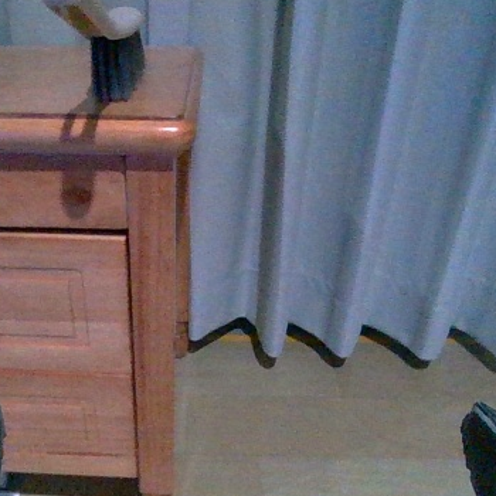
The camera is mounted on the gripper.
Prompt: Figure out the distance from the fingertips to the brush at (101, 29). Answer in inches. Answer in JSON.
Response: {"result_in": 15.1}

